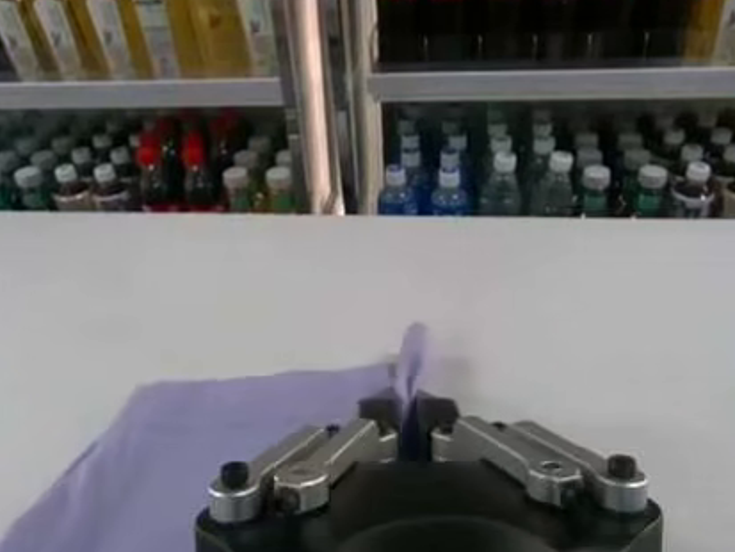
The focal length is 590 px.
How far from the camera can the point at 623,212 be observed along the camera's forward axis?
2.963 feet

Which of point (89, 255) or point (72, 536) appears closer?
point (72, 536)

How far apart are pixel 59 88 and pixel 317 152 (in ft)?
1.369

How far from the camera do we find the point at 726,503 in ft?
0.601

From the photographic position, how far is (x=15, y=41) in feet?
2.876

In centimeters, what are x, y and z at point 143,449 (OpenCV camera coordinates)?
(-8.2, 6.4, 22.0)

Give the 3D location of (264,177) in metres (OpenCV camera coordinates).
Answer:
(-0.169, -0.162, 0.984)

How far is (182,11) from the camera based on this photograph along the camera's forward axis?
0.830 meters

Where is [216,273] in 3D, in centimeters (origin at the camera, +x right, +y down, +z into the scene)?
(-7.8, -0.1, 30.8)

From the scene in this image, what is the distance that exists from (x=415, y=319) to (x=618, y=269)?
108 millimetres

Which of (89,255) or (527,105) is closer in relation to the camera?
(89,255)

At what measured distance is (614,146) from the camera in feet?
3.122

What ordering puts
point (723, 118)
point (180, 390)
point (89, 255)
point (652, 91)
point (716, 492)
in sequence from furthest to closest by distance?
point (723, 118) > point (652, 91) > point (89, 255) > point (180, 390) > point (716, 492)

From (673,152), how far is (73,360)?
908 mm

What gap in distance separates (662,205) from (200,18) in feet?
2.372

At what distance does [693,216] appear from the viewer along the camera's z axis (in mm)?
837

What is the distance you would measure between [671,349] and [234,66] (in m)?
0.767

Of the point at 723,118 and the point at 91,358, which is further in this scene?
the point at 723,118

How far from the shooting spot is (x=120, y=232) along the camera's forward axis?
13.70 inches

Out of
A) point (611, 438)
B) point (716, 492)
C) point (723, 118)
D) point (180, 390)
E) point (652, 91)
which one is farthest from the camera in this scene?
point (723, 118)

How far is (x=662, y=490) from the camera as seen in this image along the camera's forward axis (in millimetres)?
189

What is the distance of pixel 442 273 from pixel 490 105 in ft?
2.625

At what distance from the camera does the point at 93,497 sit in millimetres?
205
